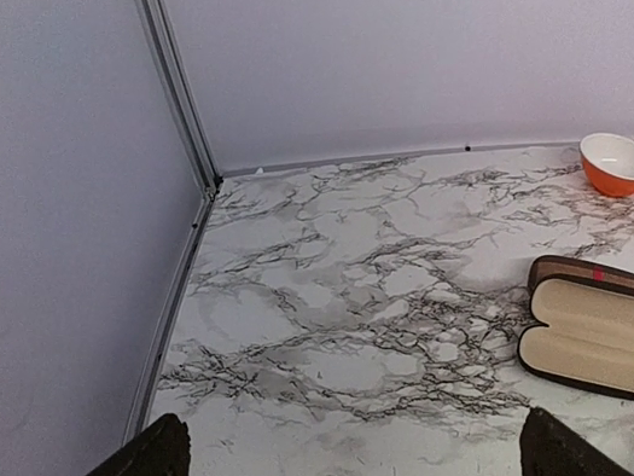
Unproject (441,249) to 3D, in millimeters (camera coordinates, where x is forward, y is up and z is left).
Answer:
(457, -14, -144)

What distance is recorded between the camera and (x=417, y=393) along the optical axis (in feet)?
1.107

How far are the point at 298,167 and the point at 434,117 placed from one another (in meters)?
0.227

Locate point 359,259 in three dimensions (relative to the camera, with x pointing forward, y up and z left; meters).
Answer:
(0.471, -0.024, -0.049)

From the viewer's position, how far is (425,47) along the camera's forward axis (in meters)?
0.527

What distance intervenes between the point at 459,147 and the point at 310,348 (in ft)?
1.365

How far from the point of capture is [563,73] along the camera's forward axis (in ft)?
1.708

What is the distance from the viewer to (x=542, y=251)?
423mm

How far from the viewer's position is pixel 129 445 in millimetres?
78

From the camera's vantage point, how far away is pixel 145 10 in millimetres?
489

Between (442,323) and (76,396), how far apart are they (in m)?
0.368

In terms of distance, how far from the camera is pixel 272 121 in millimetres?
626

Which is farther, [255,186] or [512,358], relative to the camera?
[255,186]

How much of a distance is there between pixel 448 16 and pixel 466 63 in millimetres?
78

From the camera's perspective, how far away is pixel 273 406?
0.354m

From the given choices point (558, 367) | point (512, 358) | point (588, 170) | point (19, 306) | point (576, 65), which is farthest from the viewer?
point (576, 65)

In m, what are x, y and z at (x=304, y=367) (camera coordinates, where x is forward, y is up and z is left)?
(0.379, -0.125, 0.013)

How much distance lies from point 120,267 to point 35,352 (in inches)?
6.35

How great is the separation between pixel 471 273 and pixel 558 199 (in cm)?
18.8

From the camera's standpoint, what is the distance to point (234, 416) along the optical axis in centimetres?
35.3

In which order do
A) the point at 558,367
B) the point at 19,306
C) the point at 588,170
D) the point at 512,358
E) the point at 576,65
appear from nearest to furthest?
1. the point at 19,306
2. the point at 558,367
3. the point at 512,358
4. the point at 588,170
5. the point at 576,65

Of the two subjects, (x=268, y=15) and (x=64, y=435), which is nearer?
(x=64, y=435)

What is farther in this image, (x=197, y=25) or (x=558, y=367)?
(x=197, y=25)
